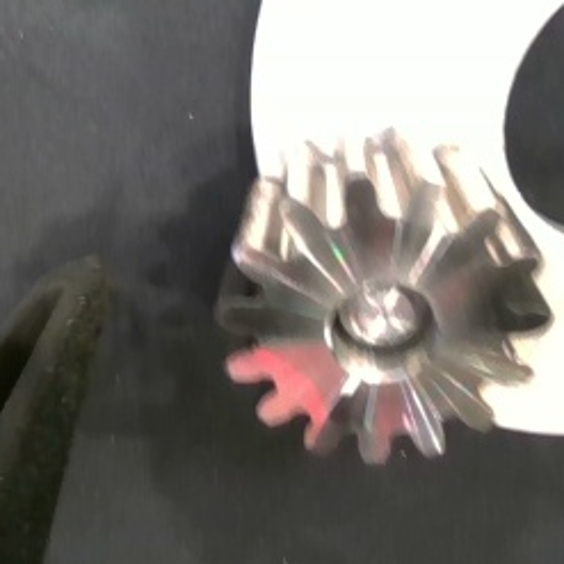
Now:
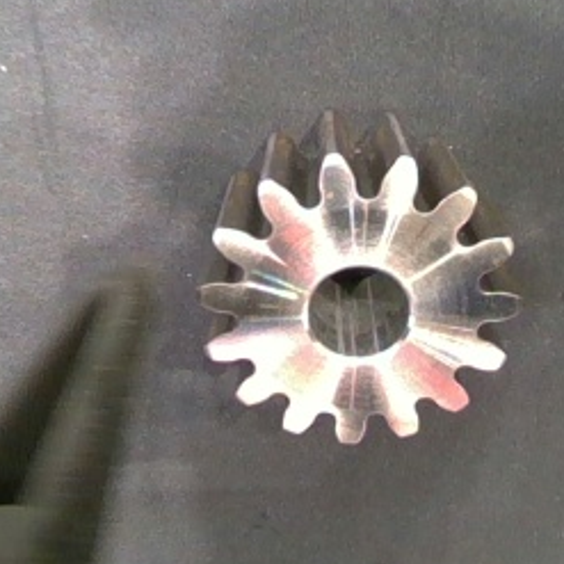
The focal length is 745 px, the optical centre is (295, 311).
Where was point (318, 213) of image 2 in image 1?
moved
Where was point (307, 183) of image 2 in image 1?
on the gripper
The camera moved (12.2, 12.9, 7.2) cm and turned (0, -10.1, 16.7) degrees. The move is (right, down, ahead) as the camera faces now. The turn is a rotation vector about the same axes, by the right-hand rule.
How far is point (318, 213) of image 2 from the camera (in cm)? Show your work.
Match in image 1: it moved, so can't triangulate
Estimated depth: about 10.2 cm
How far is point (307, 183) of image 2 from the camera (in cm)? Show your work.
Match in image 1: it moves with the camera, so can't triangulate
Estimated depth: about 11.3 cm
